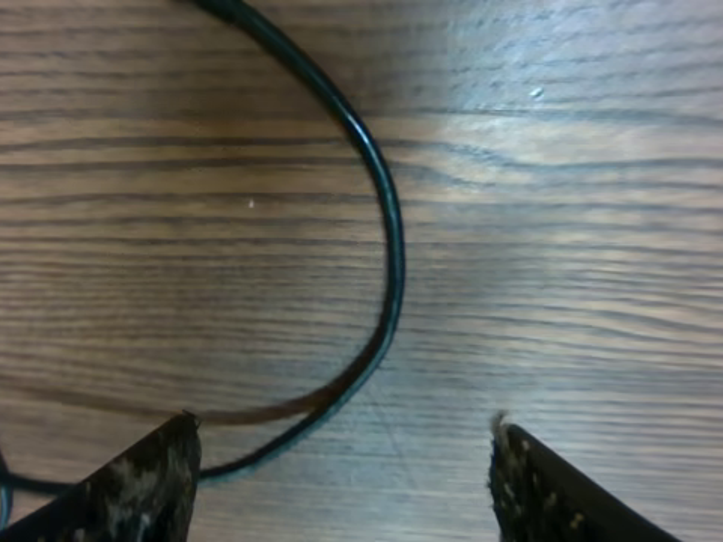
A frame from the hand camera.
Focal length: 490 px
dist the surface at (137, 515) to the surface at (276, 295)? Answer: 8.1 centimetres
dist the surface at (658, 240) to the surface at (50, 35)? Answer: 16.9 centimetres
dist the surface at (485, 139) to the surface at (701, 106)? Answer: 5.1 centimetres
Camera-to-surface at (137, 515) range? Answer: 6.9 centimetres
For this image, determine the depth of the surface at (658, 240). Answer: 13.0 centimetres
